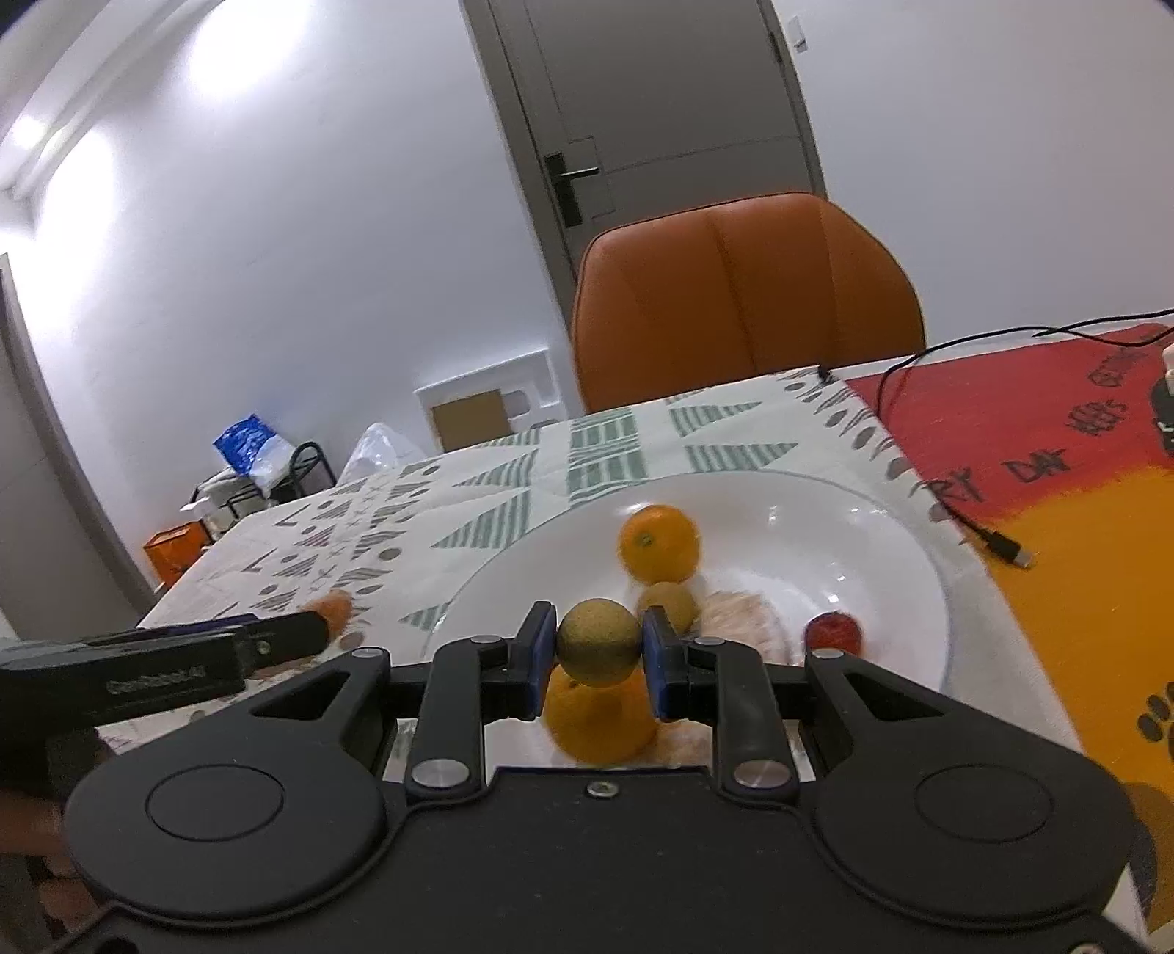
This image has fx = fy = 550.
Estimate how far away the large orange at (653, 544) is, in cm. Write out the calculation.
Real size ≈ 3.7 cm
Edge pixels: (618, 544), (699, 544)
Size in the image = 699 - 618 = 81 px
Distance = focal length * real size / size in the image = 550 * 3.7 / 81 = 25.1 cm
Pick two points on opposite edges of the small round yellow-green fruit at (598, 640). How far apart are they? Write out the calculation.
Real size ≈ 2.1 cm
Edge pixels: (598, 598), (598, 686)
Size in the image = 686 - 598 = 88 px
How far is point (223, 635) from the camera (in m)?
0.132
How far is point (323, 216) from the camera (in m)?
1.439
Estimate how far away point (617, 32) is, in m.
1.178
